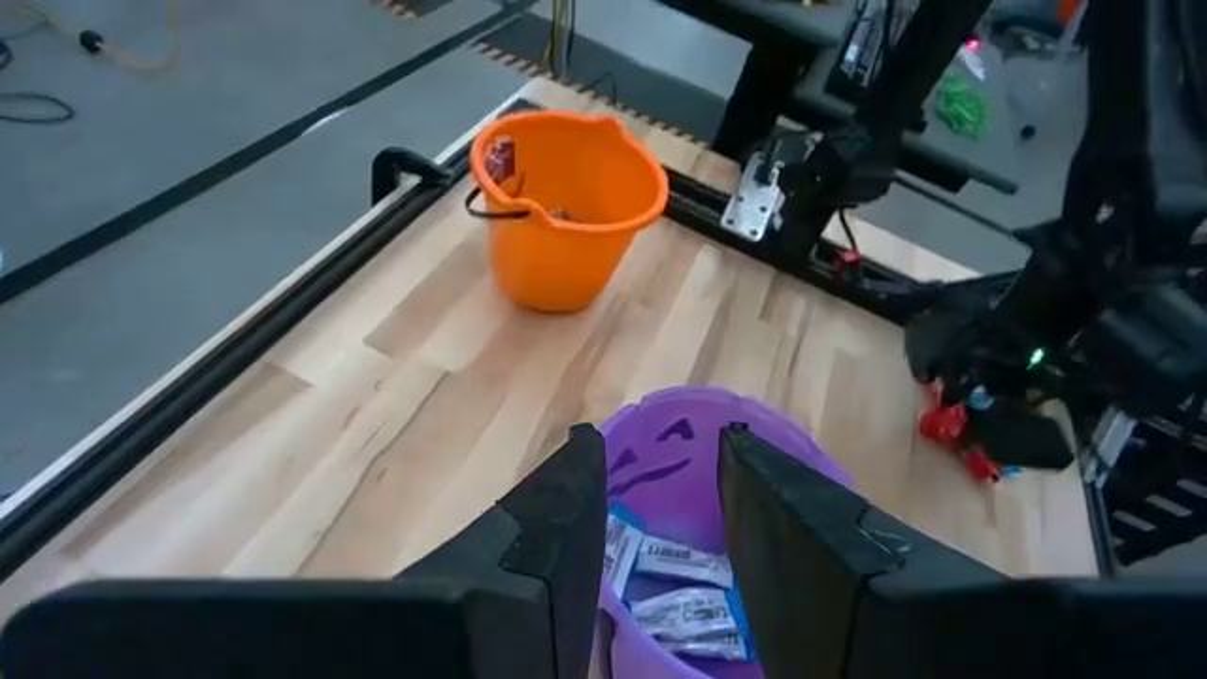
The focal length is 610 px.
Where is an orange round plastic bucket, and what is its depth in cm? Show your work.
Position in the image: (572, 180)
Opposite edges: (566, 112), (566, 310)
Apparent size = 310 - 112 = 198 px
Physical size ~ 18.3 cm
Distance from the camera = focal length * physical size / apparent size = 610 * 18.3 / 198 = 56.4 cm
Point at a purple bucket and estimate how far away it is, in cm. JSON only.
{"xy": [664, 430], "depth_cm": 41.3}
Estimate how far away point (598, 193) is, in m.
0.601
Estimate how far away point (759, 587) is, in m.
0.085
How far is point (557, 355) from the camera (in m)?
0.555
